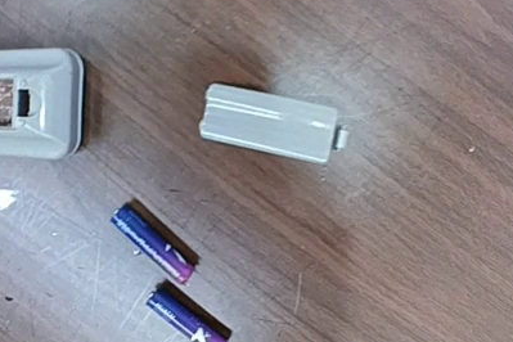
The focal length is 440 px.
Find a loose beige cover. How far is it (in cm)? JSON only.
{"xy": [271, 124], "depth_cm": 18.2}
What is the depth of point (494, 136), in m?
0.18
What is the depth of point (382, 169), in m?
0.18
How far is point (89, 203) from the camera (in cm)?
19.7
